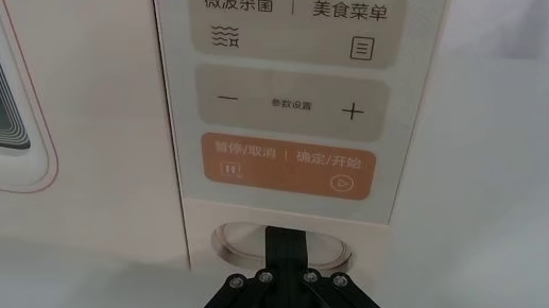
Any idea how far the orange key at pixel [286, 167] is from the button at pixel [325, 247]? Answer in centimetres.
4.5cm.
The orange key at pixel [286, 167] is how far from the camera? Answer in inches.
5.6in.
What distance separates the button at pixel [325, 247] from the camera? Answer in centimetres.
16.3cm.
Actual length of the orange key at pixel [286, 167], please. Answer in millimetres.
58mm.
